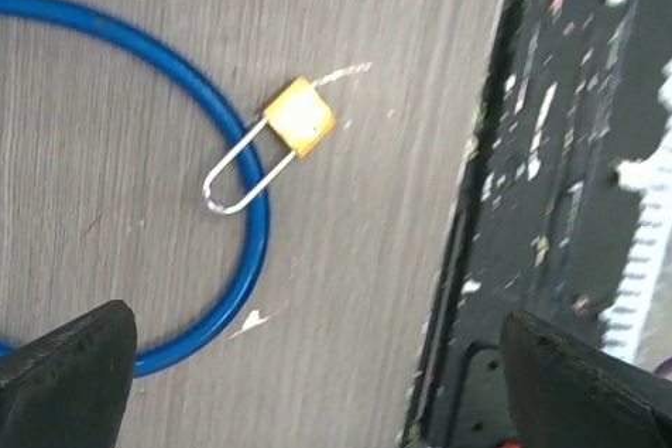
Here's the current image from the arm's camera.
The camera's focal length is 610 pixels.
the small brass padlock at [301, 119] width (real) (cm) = 2.5
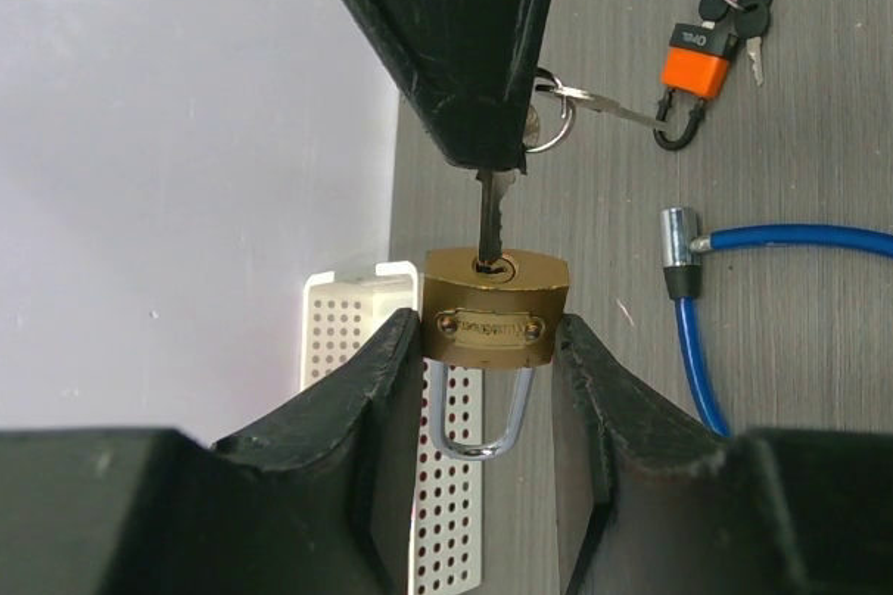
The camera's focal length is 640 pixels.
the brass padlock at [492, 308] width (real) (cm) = 2.9
